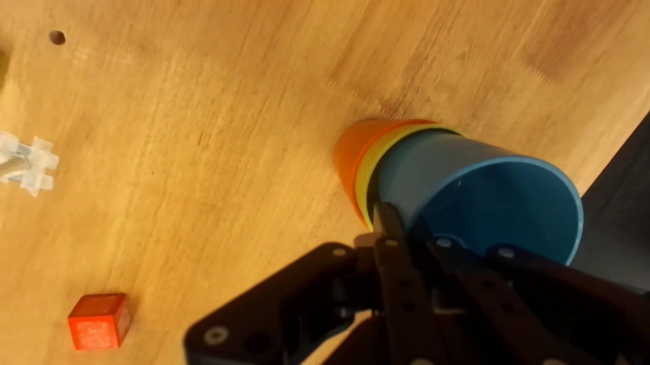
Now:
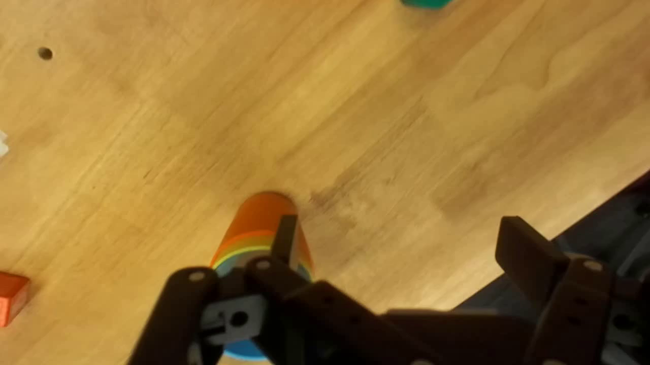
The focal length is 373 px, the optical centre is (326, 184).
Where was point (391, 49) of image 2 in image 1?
out of view
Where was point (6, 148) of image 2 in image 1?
[56, 158]
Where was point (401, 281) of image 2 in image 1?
hidden
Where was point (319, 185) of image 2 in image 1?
[386, 89]
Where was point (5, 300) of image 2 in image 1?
[109, 320]
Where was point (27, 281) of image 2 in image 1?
[124, 296]
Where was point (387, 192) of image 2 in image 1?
[466, 70]
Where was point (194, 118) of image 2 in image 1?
[227, 56]
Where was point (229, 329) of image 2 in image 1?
on the gripper
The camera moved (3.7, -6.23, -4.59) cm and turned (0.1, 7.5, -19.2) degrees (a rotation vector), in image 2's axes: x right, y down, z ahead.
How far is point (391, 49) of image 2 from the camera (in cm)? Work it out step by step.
Same point in image 1: out of view, so can't triangulate
Depth by eye: about 29.6 cm
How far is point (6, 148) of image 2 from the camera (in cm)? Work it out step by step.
Same point in image 1: (56, 158)
Lens distortion: small
Without the rotation = (56, 158) rotated by (-0.1, -7.5, 19.2) degrees = (2, 50)
Shift in y = 50 - 148 = -98 px
Pixels from centre = 50 - 184 = -134 px
Depth = (focal length * move down - pixels from centre * move ahead) / shift = (373 * (-6.23) - (-134) * (-4.59)) / (-98) = (-2323.79 - 615.06) / (-98) = -2938.85 / (-98) = 30.0 cm
